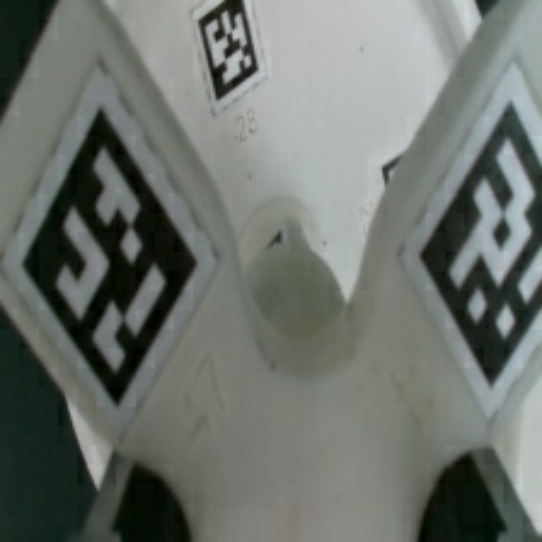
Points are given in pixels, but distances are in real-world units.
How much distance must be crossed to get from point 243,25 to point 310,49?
3.0 centimetres

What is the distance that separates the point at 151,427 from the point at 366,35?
0.140 meters

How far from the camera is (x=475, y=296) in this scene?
0.064 m

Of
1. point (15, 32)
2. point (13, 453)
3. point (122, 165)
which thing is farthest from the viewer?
point (13, 453)

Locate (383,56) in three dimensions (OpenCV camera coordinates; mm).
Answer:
(48, -52, 169)

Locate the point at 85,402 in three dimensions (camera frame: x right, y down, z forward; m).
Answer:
(-0.032, 0.013, 0.064)

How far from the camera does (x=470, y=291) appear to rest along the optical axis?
0.209ft

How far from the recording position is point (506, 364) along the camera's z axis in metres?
0.066

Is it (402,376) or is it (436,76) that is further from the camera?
(436,76)

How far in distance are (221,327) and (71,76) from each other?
31 millimetres

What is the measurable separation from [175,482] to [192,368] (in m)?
0.013

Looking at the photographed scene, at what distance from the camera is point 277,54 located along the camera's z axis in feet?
0.556

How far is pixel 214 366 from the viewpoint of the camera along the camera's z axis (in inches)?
2.55

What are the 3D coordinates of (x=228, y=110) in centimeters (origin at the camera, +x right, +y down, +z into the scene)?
(-2.1, -4.0, 17.3)

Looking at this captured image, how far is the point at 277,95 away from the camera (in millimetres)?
172

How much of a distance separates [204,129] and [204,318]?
0.392 ft

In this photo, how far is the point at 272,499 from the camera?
0.070 meters

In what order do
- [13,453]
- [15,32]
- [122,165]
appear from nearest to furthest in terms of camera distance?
[122,165], [15,32], [13,453]

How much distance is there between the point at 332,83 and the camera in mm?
171

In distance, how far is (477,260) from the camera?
0.206 feet

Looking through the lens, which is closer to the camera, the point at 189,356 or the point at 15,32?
the point at 189,356

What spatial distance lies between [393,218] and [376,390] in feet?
0.056

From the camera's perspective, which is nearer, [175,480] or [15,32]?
[175,480]
